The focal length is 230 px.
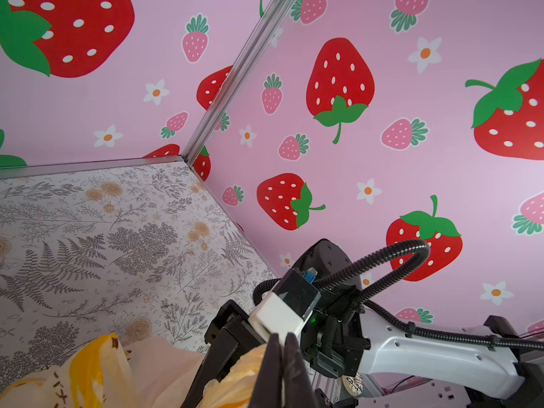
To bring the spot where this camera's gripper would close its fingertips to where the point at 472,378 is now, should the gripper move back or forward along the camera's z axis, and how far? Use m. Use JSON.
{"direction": "forward", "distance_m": 0.166}

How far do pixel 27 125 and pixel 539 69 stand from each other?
94.3 centimetres

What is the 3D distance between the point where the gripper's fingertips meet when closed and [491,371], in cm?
32.8

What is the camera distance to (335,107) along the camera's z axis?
0.60 metres

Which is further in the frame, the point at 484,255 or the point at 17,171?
the point at 484,255

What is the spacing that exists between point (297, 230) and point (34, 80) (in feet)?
2.04

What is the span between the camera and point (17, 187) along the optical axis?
425 millimetres

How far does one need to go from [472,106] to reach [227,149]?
65.0 cm

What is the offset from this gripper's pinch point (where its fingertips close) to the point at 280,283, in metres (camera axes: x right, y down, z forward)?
(0.003, 0.001, 0.076)

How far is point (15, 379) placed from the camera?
0.29 meters

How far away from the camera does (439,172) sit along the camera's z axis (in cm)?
52.3

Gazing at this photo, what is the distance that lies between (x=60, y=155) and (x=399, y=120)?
75.6 cm

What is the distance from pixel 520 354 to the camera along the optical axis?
0.844 ft

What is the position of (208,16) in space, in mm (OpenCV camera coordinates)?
(-134, -373, 512)

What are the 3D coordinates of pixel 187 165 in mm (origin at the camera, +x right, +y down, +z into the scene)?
(-280, -118, 778)

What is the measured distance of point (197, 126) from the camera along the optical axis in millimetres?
765

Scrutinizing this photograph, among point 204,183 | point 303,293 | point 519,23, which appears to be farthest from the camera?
point 204,183

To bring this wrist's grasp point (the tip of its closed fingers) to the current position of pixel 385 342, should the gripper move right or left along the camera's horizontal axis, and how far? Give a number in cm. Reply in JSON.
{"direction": "right", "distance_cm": 14.2}

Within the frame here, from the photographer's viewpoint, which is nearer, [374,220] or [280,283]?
[280,283]

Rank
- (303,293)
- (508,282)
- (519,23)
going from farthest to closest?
(508,282) → (519,23) → (303,293)

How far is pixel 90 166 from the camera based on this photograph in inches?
21.65

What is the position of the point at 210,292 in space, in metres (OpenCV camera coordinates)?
(-0.144, 0.196, 0.539)

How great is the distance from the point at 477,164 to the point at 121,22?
2.440ft

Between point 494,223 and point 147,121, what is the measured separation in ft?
2.84

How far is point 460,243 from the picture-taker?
1.745 ft

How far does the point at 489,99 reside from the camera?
460mm

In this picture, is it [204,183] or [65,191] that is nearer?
[65,191]
